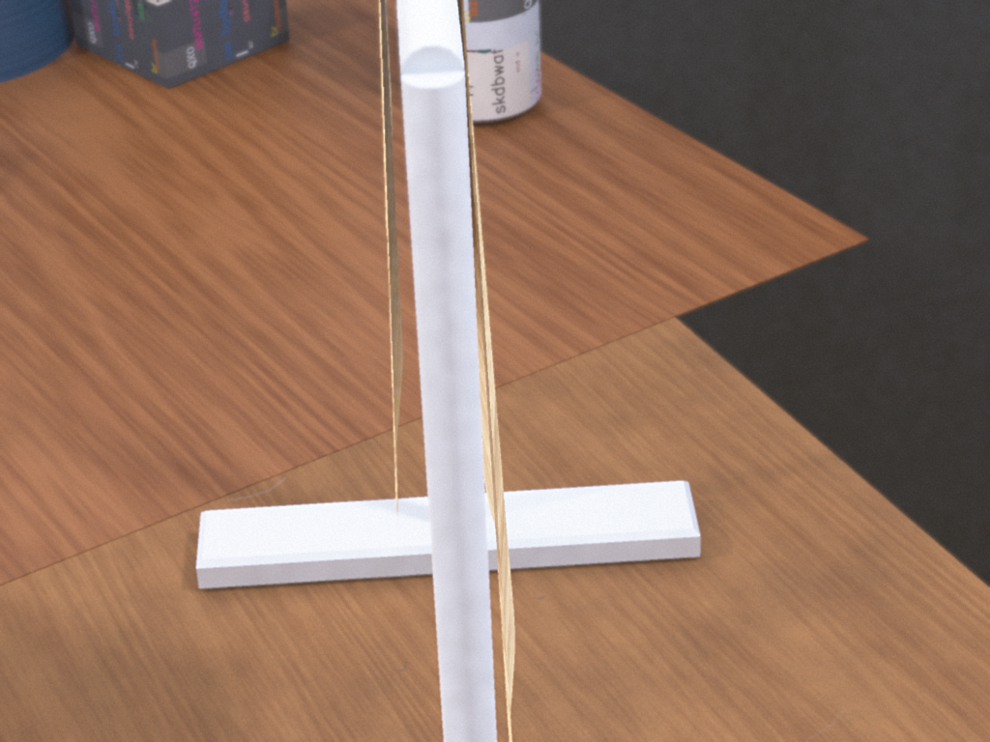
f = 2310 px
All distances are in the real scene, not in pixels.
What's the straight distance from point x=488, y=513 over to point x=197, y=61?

38.7 cm

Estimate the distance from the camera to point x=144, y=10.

103.7 cm

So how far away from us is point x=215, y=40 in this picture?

105.8 cm

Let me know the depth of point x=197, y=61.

105.5 cm

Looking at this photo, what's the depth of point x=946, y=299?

132.3 cm

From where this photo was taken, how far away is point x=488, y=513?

74.5 cm

